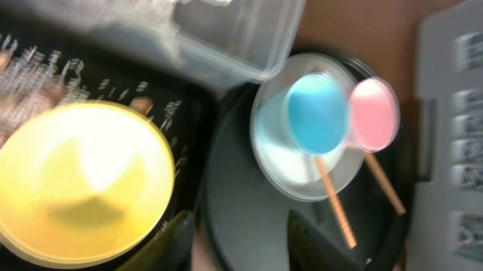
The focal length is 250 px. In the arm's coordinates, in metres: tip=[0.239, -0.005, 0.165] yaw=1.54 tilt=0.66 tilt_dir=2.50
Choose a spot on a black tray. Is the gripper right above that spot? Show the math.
Black tray: at (170, 90)
Going straight down, the gripper lands at: (172, 177)
Gap right in the picture: about -0.006 m
Gap up in the picture: about 0.093 m
Picture right, in the arm's axes = (cos(yaw), sin(yaw)) = (cos(1.54), sin(1.54)) = (0.031, 1.000)
Picture up, in the arm's axes = (-sin(yaw), cos(yaw)) = (-1.000, 0.031)
Move = gap right * picture right + gap up * picture up = -0.006 * (0.031, 1.000) + 0.093 * (-1.000, 0.031) = (-0.093, -0.003) m
New position = tip + move = (0.239, -0.005) + (-0.093, -0.003) = (0.146, -0.008) m
Distance to move = sqrt((-0.093)^2 + (-0.003)^2) = 0.093 m
Lined up (within 0.02 m)? 0.093 >= 0.02, so no
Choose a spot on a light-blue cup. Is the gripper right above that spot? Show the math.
Light-blue cup: at (303, 117)
Going straight down, the gripper lands at: (172, 177)
Gap right in the picture: about 0.129 m
Gap up in the picture: about 0.067 m
Picture right, in the arm's axes = (cos(yaw), sin(yaw)) = (cos(1.54), sin(1.54)) = (0.031, 1.000)
Picture up, in the arm's axes = (-sin(yaw), cos(yaw)) = (-1.000, 0.031)
Move = gap right * picture right + gap up * picture up = 0.129 * (0.031, 1.000) + 0.067 * (-1.000, 0.031) = (-0.063, 0.131) m
New position = tip + move = (0.239, -0.005) + (-0.063, 0.131) = (0.176, 0.126) m
Distance to move = sqrt((-0.063)^2 + 0.131^2) = 0.145 m
Lined up (within 0.02 m)? 0.145 >= 0.02, so no
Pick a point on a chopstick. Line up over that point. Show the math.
Chopstick: at (344, 226)
Going straight down, the gripper lands at: (172, 177)
Gap right in the picture: about 0.220 m
Gap up in the picture: about -0.069 m
Picture right, in the arm's axes = (cos(yaw), sin(yaw)) = (cos(1.54), sin(1.54)) = (0.031, 1.000)
Picture up, in the arm's axes = (-sin(yaw), cos(yaw)) = (-1.000, 0.031)
Move = gap right * picture right + gap up * picture up = 0.220 * (0.031, 1.000) + (-0.069) * (-1.000, 0.031) = (0.076, 0.218) m
New position = tip + move = (0.239, -0.005) + (0.076, 0.218) = (0.315, 0.213) m
Distance to move = sqrt(0.076^2 + 0.218^2) = 0.231 m
Lined up before the move (within 0.02 m)? 0.231 >= 0.02, so no
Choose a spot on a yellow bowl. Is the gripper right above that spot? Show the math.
Yellow bowl: at (87, 166)
Going straight down, the gripper lands at: (172, 177)
Gap right in the picture: about -0.077 m
Gap up in the picture: about 0.013 m
Picture right, in the arm's axes = (cos(yaw), sin(yaw)) = (cos(1.54), sin(1.54)) = (0.031, 1.000)
Picture up, in the arm's axes = (-sin(yaw), cos(yaw)) = (-1.000, 0.031)
Move = gap right * picture right + gap up * picture up = -0.077 * (0.031, 1.000) + 0.013 * (-1.000, 0.031) = (-0.015, -0.077) m
New position = tip + move = (0.239, -0.005) + (-0.015, -0.077) = (0.224, -0.082) m
Distance to move = sqrt((-0.015)^2 + (-0.077)^2) = 0.078 m
Lined up (within 0.02 m)? 0.078 >= 0.02, so no
